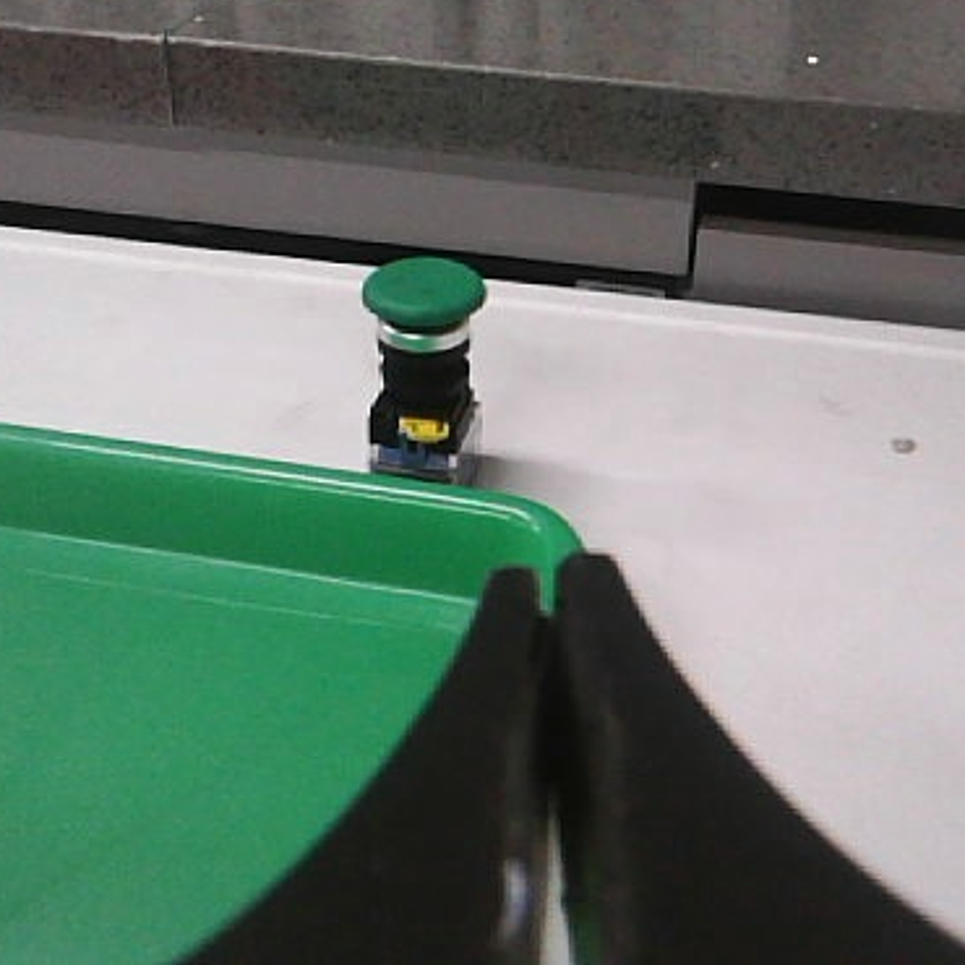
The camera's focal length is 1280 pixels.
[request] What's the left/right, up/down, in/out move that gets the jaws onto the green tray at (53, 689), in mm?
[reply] left: 134, down: 145, forward: 188
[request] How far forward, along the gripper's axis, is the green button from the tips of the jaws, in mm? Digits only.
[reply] 269
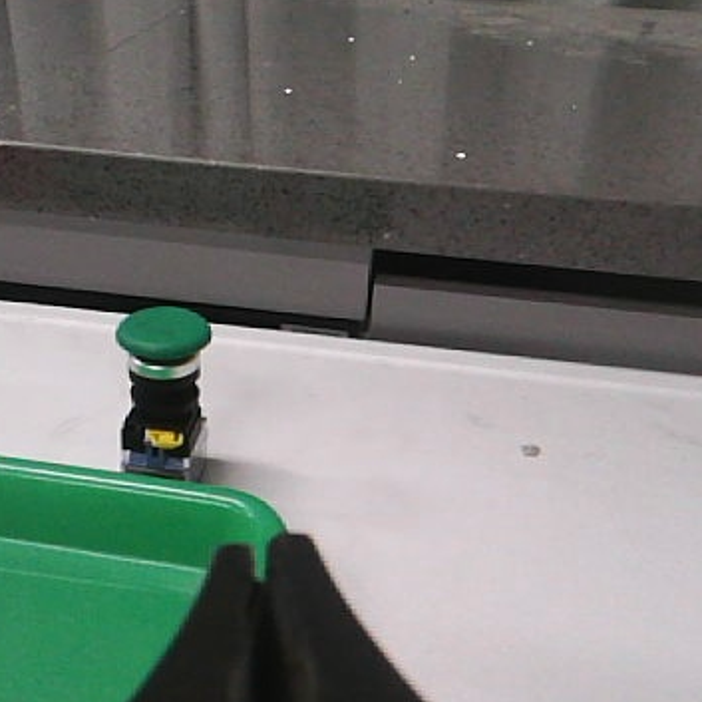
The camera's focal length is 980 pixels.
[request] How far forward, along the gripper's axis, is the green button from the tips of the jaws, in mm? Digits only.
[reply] 268
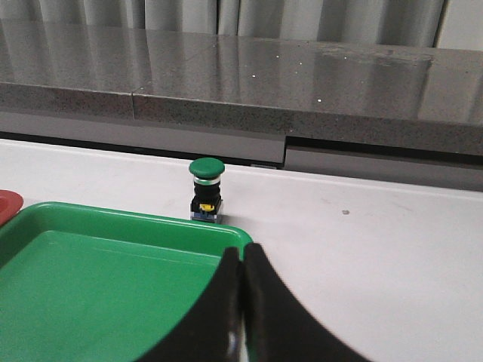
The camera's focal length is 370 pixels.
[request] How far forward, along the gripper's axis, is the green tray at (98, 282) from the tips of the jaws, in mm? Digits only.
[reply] 188
